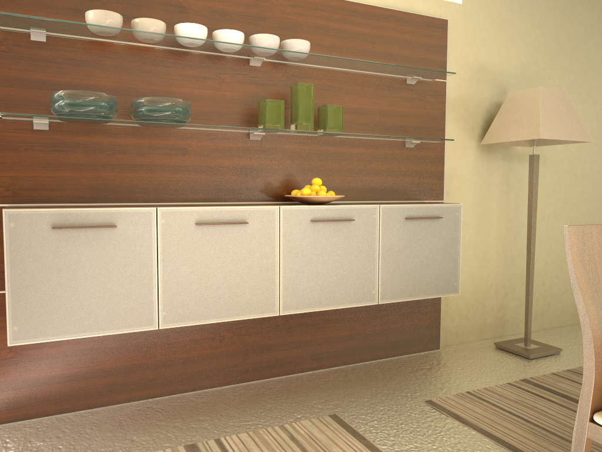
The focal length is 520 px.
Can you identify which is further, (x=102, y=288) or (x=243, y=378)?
(x=243, y=378)

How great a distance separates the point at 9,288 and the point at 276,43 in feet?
5.64

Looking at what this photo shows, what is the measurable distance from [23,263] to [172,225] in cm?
63

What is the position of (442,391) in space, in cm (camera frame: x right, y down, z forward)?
(79, 92, 291)

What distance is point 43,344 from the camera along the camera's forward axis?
8.29ft

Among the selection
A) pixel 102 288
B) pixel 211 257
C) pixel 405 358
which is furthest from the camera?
pixel 405 358

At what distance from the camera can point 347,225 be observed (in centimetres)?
285

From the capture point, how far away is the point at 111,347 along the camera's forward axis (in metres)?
2.67

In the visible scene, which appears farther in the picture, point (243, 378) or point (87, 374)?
point (243, 378)

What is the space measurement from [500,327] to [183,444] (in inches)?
104

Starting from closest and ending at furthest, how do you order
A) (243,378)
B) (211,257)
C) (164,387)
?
(211,257), (164,387), (243,378)

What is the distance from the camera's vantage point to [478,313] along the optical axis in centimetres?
385

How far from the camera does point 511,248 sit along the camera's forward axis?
3958 millimetres

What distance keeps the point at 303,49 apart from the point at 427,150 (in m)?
1.17

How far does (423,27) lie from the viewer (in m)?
3.41

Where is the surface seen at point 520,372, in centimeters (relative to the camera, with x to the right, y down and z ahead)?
(136, 90, 322)

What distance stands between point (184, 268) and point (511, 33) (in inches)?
116

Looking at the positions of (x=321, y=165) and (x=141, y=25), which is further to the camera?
(x=321, y=165)

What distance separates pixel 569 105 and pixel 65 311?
3.25 metres

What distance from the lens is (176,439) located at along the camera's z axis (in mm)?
2337

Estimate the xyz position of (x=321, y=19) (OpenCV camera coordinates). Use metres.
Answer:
(0.12, -1.22, 3.07)

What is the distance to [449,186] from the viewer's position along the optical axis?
12.0 feet

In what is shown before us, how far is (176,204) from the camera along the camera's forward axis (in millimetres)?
2764
